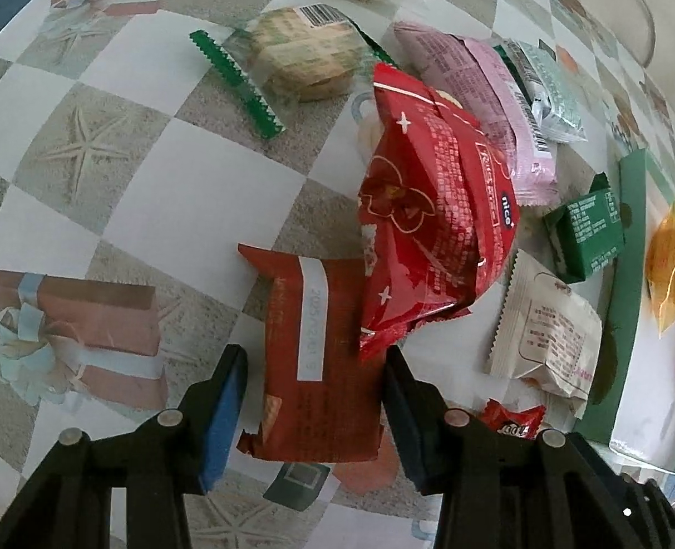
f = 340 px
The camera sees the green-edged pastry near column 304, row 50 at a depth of 12.4 centimeters.
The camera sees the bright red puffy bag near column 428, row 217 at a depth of 9.8 centimeters.
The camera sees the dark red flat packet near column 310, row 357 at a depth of 10.6 centimeters.
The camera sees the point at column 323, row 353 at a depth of 10.6 centimeters.
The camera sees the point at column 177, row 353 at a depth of 11.9 centimeters.
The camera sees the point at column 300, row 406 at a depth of 10.4 centimeters.
